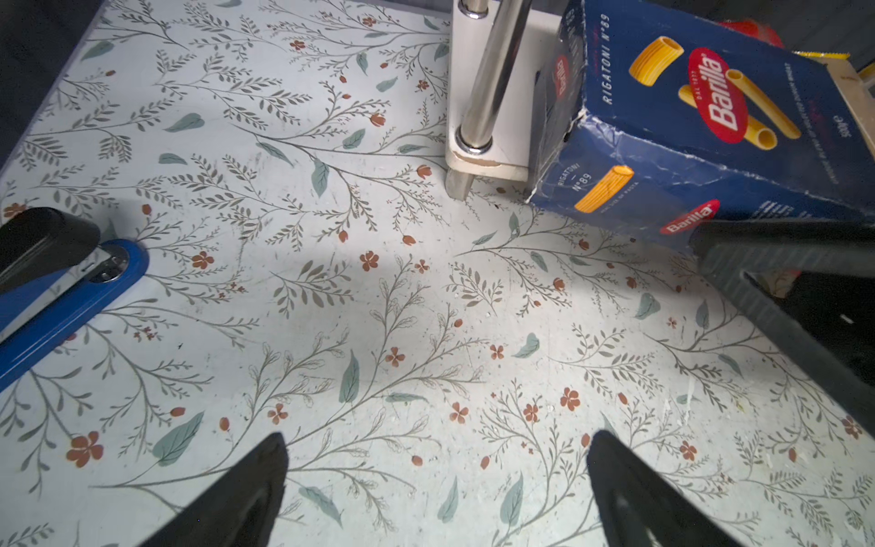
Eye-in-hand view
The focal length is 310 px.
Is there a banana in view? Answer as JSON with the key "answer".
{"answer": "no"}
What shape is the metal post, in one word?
Cylindrical
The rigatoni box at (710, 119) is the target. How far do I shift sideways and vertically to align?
The move is 170 millimetres to the right and 83 millimetres up.
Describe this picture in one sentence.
A camera looks down on a white surface with a leafy floral pattern, with a blue Barilla rigatoni box by a metal-post rack, a blue object with a dark handle on the left, and dark gripper fingers at the bottom edge.
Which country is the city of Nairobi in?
Kenya
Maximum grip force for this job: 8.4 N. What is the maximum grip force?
The maximum grip force is 8.4 N.
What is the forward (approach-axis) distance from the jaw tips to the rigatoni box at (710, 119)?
145 millimetres more.
